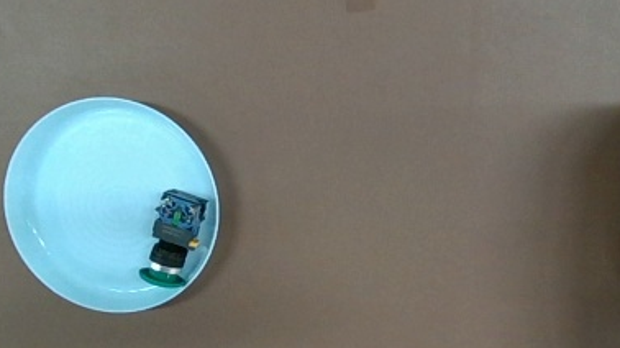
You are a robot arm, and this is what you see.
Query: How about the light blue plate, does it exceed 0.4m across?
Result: nope
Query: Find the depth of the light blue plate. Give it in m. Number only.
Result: 0.549
